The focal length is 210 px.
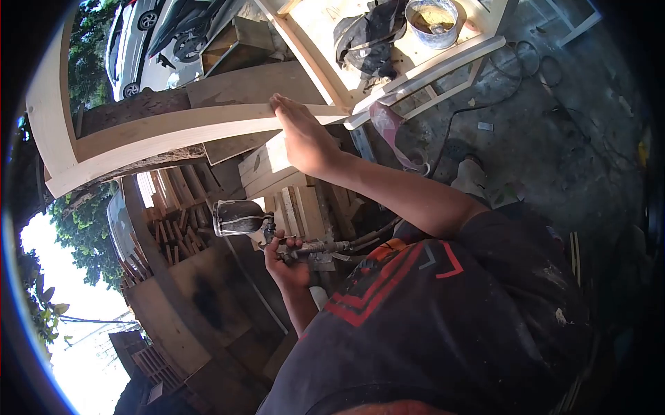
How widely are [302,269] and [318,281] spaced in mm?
748

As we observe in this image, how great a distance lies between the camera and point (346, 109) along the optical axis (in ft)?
1.813

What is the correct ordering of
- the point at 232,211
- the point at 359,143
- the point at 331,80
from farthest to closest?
the point at 359,143
the point at 331,80
the point at 232,211

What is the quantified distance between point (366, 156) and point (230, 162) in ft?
3.173

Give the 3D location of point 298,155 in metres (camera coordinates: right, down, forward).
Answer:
(-0.058, -0.080, 0.329)

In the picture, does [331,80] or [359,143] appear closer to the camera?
[331,80]

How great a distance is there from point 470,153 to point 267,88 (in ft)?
4.346

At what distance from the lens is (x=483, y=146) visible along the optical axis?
102.0 cm

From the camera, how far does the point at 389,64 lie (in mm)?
484

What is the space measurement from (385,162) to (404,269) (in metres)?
1.259

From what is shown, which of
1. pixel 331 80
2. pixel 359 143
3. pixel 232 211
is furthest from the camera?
pixel 359 143

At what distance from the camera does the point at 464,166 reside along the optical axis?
2.441 ft

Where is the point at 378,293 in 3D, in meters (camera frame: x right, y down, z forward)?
(0.052, 0.104, 0.236)

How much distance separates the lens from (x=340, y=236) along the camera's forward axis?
1.496 m

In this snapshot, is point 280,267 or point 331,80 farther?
point 331,80

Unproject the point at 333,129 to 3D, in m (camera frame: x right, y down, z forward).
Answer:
(-0.014, -0.533, 1.419)

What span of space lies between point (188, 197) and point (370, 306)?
1.639 m

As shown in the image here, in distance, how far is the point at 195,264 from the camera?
1052 mm

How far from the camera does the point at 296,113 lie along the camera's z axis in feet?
1.033

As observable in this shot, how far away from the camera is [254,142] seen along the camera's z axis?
1089 millimetres

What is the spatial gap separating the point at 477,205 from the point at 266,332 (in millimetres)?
1491

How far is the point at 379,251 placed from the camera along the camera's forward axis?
0.387 m
